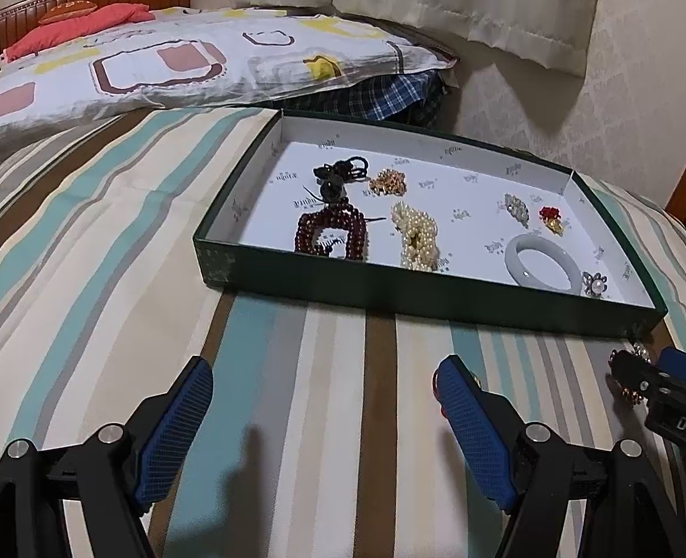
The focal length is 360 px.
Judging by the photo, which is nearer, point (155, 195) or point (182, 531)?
point (182, 531)

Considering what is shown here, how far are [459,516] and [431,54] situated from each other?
1.022m

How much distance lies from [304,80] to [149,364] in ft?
2.138

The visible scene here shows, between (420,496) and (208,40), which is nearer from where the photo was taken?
(420,496)

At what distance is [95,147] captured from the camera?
31.5cm

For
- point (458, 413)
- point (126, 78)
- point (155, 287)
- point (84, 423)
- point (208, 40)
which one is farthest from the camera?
point (208, 40)

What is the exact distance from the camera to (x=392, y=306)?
194 mm

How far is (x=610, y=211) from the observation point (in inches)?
13.41

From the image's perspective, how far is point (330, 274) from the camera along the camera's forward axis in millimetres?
179

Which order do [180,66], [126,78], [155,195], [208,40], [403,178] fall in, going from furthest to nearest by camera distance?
[208,40] > [180,66] > [126,78] > [403,178] > [155,195]

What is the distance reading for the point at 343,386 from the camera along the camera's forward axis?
0.534 feet

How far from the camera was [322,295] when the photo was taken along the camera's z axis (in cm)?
19.1

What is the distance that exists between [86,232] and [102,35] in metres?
1.351

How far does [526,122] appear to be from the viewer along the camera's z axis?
0.808 metres

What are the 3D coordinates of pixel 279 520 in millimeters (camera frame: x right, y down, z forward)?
(-24, 96, 115)

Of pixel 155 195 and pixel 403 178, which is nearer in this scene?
pixel 155 195

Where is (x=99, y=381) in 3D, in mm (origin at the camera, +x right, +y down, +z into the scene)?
(-120, 52, 140)

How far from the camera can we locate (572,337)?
0.661 ft

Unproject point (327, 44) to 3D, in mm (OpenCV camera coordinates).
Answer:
(-31, -548, 700)

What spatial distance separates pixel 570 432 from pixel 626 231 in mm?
306

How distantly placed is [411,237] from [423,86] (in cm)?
72.3

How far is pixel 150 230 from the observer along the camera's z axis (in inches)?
8.68

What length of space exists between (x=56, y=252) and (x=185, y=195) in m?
0.113
